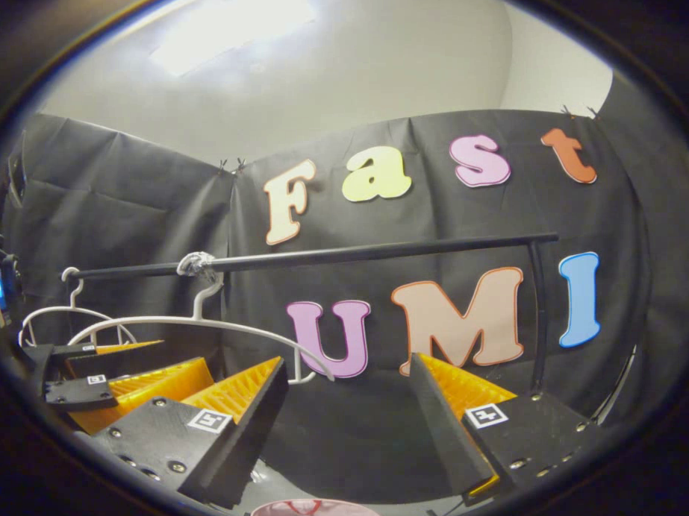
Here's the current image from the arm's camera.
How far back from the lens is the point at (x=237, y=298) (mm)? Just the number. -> 890
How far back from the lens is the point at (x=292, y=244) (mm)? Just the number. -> 827
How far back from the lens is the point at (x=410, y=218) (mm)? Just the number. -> 684
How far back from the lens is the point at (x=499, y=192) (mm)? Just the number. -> 606
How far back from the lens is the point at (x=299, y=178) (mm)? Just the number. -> 916
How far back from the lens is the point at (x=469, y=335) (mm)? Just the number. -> 532
